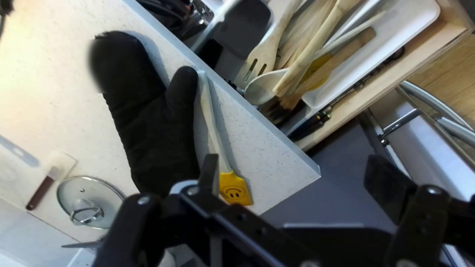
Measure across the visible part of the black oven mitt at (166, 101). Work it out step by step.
Physical size ≈ 15.8 cm
Opposite edges: (114, 122), (196, 90)
Size in the image = √((196 - 114)² + (122 - 90)²) = 88 px
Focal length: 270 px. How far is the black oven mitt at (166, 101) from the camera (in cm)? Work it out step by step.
Distance = focal length · physical size / size in the image = 270 · 15.8 / 88 = 48.5 cm
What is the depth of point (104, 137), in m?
0.555
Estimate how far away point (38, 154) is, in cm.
59.9
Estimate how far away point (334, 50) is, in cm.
54.5
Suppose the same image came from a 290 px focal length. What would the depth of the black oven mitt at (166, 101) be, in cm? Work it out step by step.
Distance = focal length · physical size / size in the image = 290 · 15.8 / 88 = 52.1 cm
